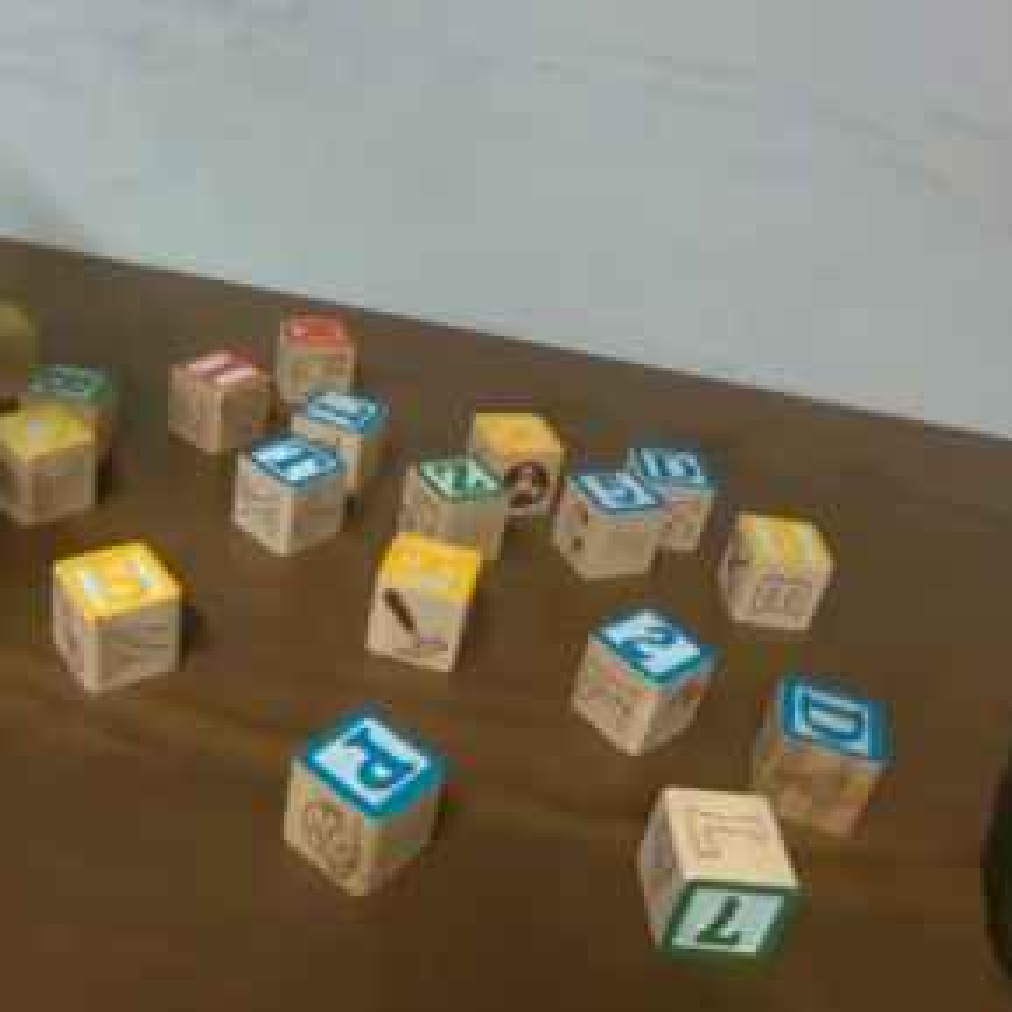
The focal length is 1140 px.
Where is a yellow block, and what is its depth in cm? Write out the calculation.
Location: (432, 565)
Edges: (387, 556), (475, 577)
Span in the image = √((475 − 387)² + (577 − 556)²) = 90 px
Physical span ≈ 3.0 cm
Distance from the camera = focal length × physical span ÷ span in the image = 1140 × 3.0 ÷ 90 = 38.0 cm
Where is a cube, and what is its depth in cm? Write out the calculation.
Location: (120, 600)
Edges: (101, 550), (134, 682)
Span in the image = √((134 − 101)² + (682 − 550)²) = 136 px
Physical span ≈ 4.2 cm
Distance from the camera = focal length × physical span ÷ span in the image = 1140 × 4.2 ÷ 136 = 35.2 cm
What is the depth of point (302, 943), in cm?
28.4
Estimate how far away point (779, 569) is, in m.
0.420
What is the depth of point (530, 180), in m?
0.585
